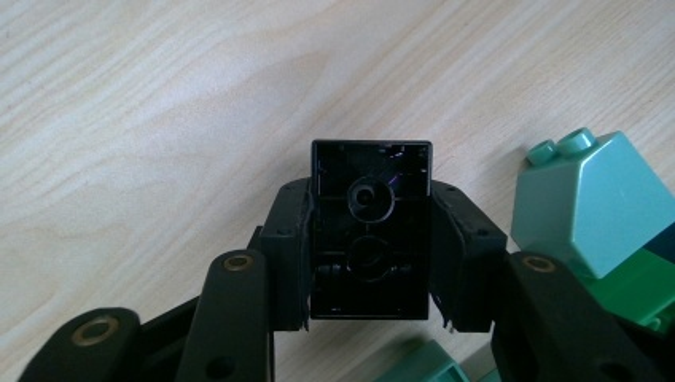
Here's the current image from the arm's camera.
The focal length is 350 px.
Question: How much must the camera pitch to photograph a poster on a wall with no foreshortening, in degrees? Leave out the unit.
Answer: 86

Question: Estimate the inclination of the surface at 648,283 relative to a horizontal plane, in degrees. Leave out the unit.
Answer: 42

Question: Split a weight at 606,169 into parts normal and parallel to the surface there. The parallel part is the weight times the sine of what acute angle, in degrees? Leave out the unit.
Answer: 2

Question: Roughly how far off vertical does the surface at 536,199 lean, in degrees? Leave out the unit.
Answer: 0

